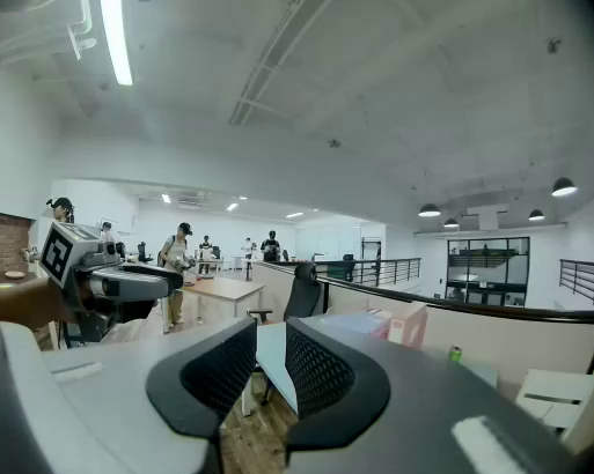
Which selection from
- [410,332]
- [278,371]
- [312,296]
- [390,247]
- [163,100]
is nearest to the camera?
[410,332]

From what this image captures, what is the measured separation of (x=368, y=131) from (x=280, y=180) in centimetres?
195.2

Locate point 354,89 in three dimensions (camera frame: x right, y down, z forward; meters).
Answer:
(0.917, -2.127, 2.071)

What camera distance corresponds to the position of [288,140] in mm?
3135

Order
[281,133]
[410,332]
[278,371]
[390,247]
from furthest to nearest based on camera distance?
1. [390,247]
2. [281,133]
3. [278,371]
4. [410,332]

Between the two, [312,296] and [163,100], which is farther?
[163,100]

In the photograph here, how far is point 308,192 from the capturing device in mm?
3439

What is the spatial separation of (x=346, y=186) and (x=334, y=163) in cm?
60.3

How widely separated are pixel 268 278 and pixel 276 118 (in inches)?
106.68

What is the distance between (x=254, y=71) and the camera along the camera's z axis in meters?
1.574

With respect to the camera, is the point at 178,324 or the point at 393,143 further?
the point at 393,143

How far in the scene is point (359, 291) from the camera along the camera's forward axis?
1263 mm

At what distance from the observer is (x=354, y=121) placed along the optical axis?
2.765m

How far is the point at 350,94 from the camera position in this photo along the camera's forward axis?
2168mm

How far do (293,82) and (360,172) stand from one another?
106.92 inches

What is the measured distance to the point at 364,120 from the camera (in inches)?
106.87

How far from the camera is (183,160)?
2.216m

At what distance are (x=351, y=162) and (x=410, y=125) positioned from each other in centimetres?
155.2

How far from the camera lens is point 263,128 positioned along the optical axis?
2.871m

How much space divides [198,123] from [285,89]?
151.2 centimetres

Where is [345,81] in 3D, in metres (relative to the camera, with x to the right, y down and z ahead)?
(0.754, -2.145, 1.939)

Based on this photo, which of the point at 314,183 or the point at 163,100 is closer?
the point at 163,100

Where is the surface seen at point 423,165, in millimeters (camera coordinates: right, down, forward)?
(3161, -1708, 3755)
